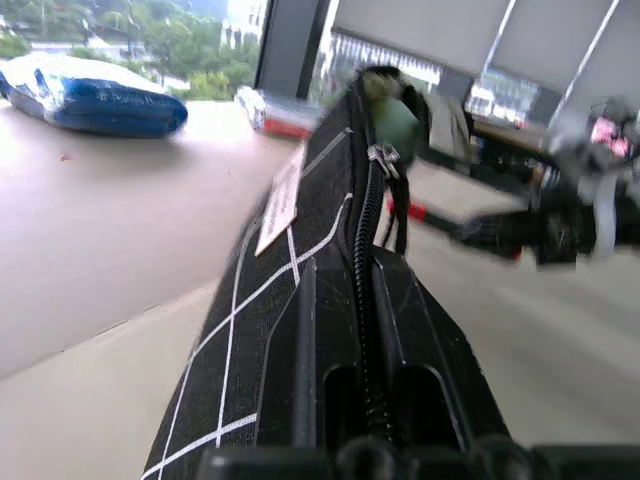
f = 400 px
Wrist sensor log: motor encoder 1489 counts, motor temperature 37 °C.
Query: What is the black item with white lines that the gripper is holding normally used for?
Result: It is normally used for storing and carrying small items such as pens.
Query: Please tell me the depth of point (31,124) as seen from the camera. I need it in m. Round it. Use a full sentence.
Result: Relative to the camera, point (31,124) sits at a depth of 0.37 m.
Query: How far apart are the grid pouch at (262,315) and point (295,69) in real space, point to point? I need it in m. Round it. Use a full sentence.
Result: The vector from the grid pouch at (262,315) to point (295,69) has a length of 1.15 m.
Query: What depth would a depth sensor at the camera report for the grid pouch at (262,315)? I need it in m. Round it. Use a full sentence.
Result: Seen from the camera, the grid pouch at (262,315) lies at a depth of 0.12 m.
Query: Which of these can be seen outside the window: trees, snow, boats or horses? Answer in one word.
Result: Trees
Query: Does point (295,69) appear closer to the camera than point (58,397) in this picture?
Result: no
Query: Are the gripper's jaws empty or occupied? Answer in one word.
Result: Occupied
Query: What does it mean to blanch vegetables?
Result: Boil them briefly, then cool them quickly
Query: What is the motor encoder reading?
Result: 1489 counts
